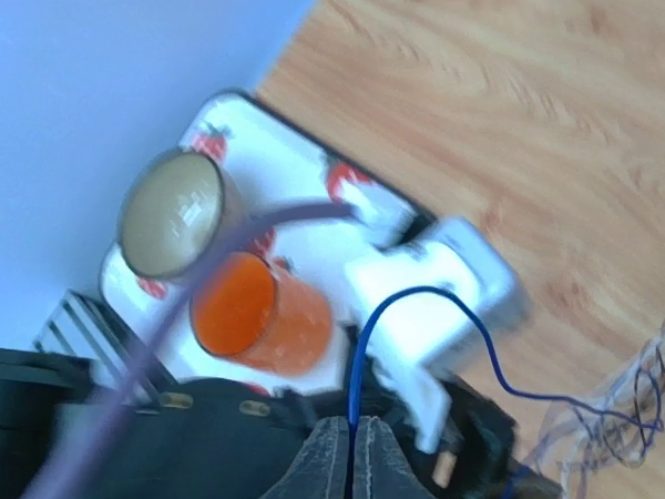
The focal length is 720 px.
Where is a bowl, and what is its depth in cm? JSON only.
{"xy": [174, 212], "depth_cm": 70.8}
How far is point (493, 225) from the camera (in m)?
0.563
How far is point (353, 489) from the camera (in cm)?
10.1
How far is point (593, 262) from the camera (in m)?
0.513
